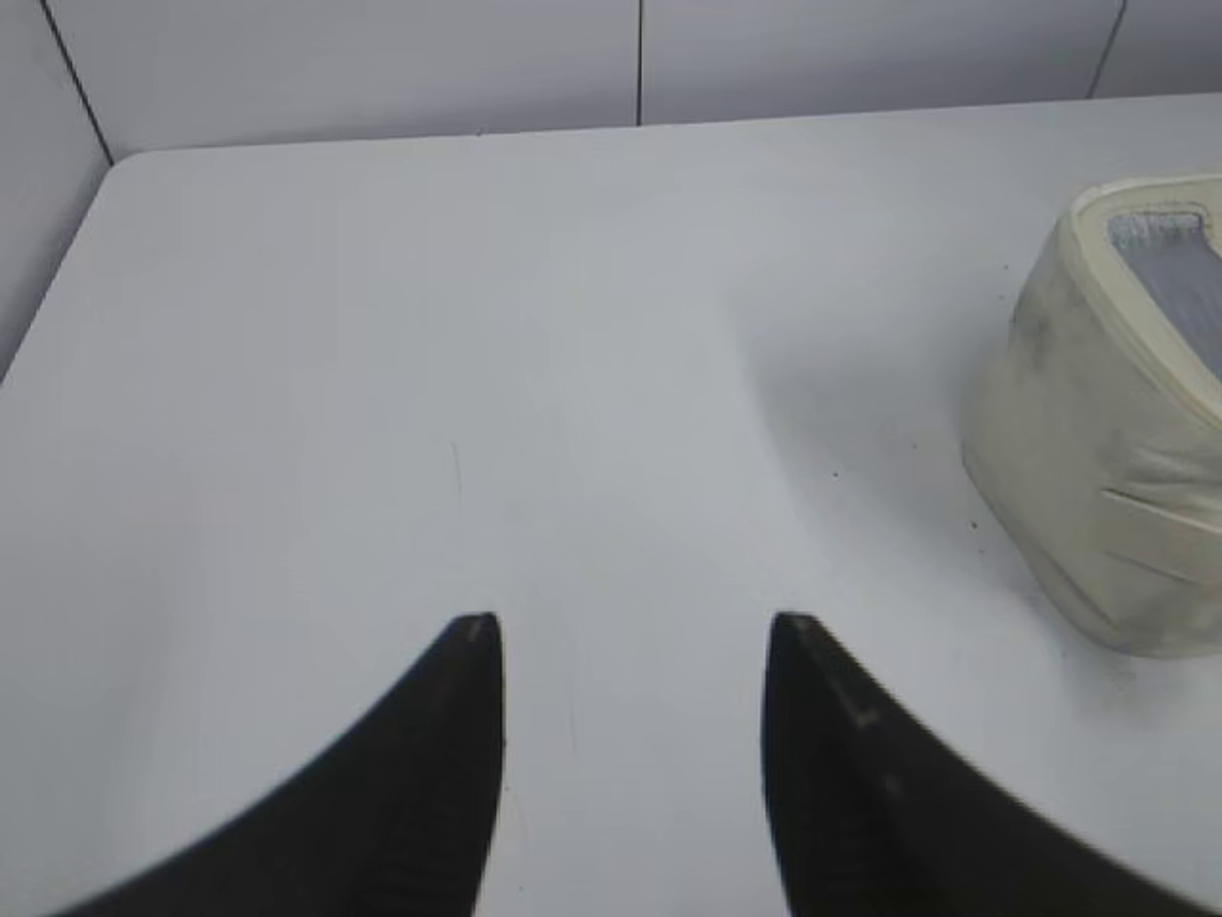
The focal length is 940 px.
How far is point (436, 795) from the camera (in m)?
0.084
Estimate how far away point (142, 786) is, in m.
0.352
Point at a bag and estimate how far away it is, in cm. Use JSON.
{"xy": [1117, 440], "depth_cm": 33.7}
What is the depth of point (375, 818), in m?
0.073
